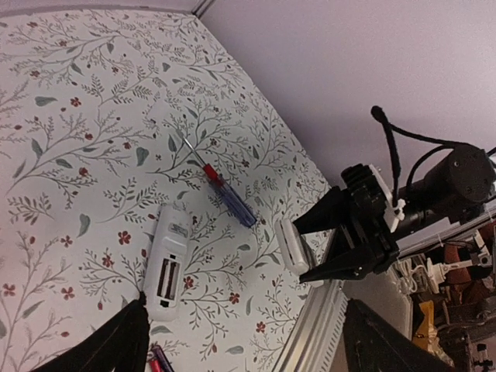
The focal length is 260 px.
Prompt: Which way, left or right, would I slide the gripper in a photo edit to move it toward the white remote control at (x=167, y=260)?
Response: left

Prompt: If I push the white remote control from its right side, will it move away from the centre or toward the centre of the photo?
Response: away from the centre

